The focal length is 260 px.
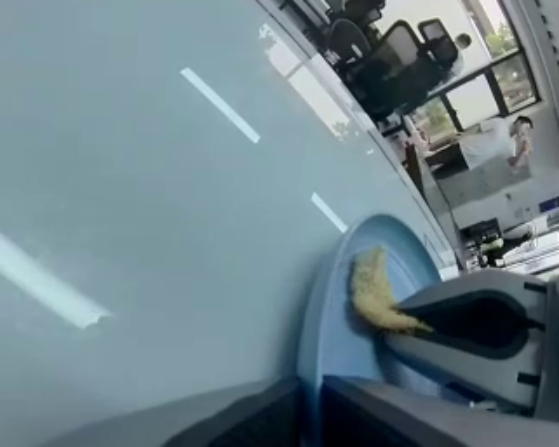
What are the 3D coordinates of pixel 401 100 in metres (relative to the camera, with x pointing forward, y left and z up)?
(1.681, -0.840, 0.895)

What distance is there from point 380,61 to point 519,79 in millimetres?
3623

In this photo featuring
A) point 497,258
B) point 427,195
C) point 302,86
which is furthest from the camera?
point 497,258

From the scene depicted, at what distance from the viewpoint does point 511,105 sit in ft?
10.795

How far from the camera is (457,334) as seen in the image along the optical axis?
16.4 centimetres

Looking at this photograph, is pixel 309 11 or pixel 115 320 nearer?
pixel 115 320

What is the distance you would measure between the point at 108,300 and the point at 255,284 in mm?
70

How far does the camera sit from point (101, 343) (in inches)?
3.08

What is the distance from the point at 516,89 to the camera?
3105 mm

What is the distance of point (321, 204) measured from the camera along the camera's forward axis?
20.9cm

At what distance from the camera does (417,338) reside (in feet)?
0.463

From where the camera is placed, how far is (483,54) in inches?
118.44

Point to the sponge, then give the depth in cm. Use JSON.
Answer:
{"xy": [373, 298], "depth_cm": 16.9}

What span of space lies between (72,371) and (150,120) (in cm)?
11.7

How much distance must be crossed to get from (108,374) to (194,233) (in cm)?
6.9

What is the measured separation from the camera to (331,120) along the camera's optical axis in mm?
295

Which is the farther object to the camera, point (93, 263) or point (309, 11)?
point (309, 11)

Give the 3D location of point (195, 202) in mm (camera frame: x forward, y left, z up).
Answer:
(130, 42, 11)
